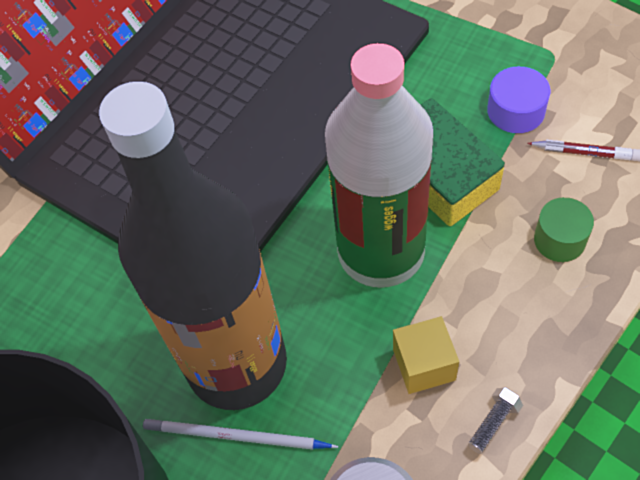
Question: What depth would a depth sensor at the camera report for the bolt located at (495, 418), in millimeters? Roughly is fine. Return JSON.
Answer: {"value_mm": 607}

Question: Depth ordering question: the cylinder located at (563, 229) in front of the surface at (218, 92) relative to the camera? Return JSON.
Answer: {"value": true}

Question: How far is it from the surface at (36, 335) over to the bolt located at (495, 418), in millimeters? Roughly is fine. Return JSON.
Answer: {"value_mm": 348}

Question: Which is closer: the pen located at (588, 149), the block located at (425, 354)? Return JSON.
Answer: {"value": "block"}

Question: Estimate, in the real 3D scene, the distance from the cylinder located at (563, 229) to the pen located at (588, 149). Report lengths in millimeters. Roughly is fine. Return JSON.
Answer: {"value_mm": 95}

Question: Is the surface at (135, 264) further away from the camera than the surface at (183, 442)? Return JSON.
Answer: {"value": false}

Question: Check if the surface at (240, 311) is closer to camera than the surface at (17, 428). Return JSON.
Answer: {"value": true}

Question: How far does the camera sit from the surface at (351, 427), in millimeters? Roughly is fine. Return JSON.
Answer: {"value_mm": 623}

